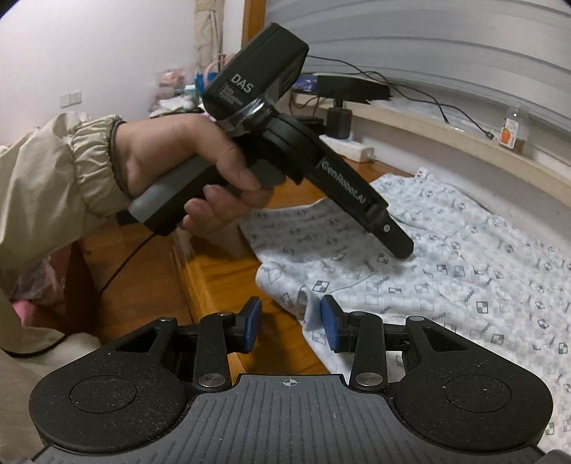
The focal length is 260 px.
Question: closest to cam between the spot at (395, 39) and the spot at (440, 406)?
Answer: the spot at (440, 406)

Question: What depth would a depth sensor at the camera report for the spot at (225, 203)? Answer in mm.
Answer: approximately 188 mm

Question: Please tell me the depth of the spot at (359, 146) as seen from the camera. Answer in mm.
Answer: approximately 503 mm

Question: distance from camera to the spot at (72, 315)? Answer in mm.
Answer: approximately 698 mm

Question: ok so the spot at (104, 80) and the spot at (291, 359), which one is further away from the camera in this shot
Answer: the spot at (104, 80)

